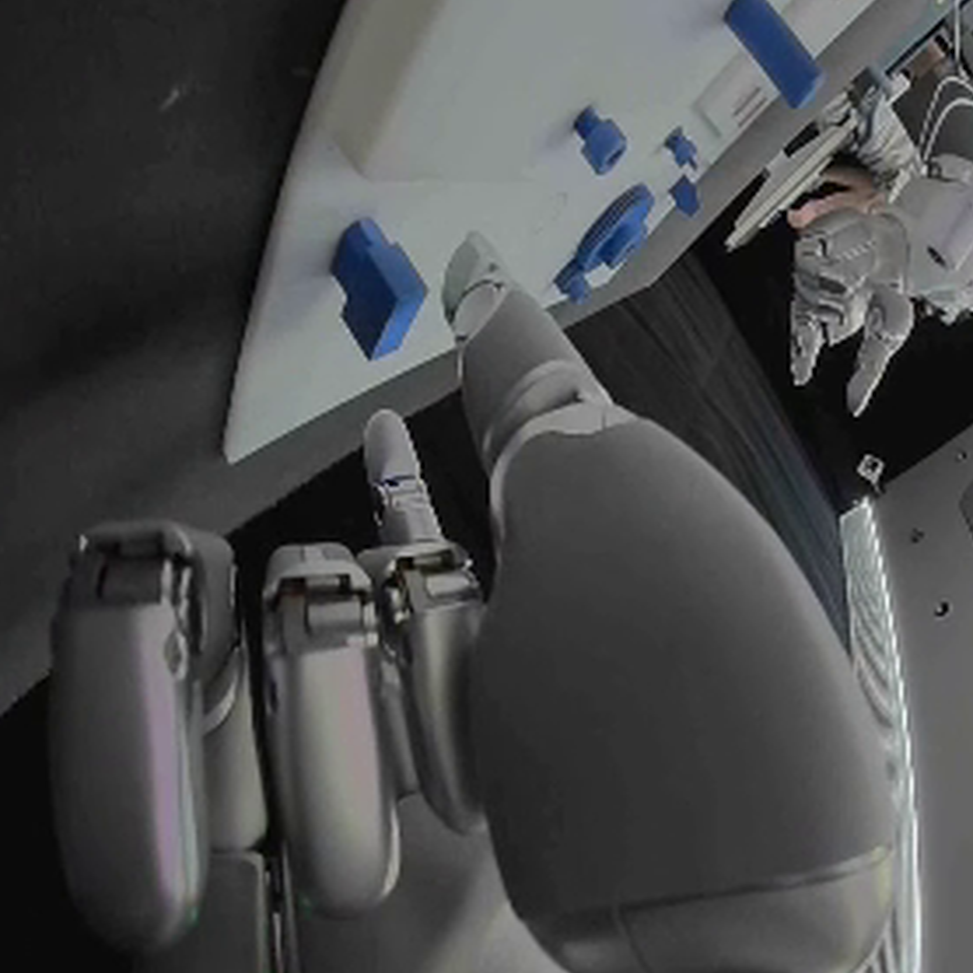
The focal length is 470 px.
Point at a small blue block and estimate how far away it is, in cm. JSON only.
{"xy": [379, 288], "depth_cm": 11.6}
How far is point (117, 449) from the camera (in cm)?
11.1
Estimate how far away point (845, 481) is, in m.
2.822
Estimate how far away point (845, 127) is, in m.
1.119
